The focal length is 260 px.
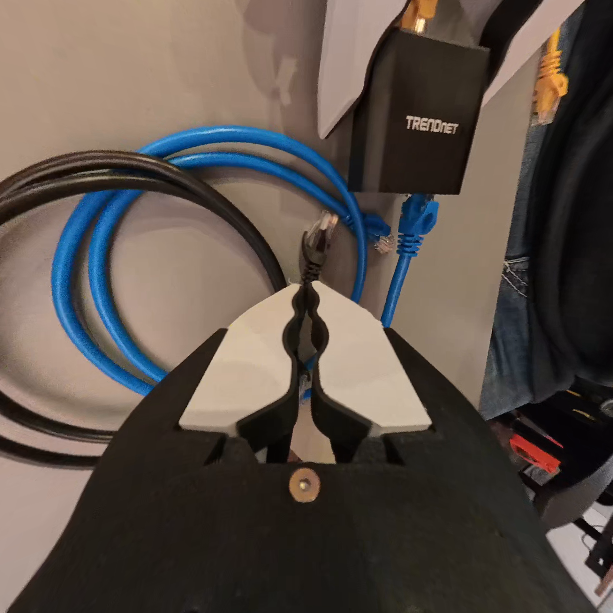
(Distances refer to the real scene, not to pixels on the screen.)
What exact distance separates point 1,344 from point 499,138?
0.307m

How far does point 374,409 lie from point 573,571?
14.851 feet

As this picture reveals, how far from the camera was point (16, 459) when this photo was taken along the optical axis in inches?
4.68

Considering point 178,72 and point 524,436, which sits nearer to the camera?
point 178,72

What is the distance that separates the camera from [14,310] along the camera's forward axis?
0.106 metres

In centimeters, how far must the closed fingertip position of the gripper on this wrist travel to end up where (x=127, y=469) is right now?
10.6

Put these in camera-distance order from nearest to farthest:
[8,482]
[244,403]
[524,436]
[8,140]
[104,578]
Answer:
1. [104,578]
2. [244,403]
3. [8,140]
4. [8,482]
5. [524,436]

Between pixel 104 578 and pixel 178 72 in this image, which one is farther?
pixel 178 72

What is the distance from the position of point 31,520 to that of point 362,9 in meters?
0.265

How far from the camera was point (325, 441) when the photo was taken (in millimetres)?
212

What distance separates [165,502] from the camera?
0.047 metres

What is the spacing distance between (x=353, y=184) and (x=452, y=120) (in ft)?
0.147

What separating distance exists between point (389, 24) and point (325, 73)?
0.025 meters

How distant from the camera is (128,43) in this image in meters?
0.095

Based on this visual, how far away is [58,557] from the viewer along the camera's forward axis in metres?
0.044

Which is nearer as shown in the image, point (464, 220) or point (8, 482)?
point (8, 482)

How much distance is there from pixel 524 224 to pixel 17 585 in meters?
0.450

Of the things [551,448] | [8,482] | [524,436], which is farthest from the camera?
[524,436]

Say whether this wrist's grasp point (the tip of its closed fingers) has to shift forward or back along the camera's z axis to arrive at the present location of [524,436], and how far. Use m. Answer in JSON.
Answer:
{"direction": "forward", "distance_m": 0.424}

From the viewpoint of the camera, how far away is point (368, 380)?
0.244ft

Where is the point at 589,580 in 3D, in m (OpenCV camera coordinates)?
(2.731, 2.645, 2.485)

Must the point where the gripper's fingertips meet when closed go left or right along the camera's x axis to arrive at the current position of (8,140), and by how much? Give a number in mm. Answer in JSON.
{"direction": "left", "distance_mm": 105}

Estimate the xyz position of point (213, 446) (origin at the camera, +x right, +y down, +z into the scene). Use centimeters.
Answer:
(-2.1, 3.2, 5.9)

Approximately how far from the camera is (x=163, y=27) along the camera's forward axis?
0.320 ft

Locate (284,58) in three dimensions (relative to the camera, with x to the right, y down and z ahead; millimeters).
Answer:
(-10, -112, 116)

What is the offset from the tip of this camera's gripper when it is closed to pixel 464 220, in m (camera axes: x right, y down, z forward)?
(0.120, -0.055, 0.053)

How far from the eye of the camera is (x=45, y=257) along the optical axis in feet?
0.343
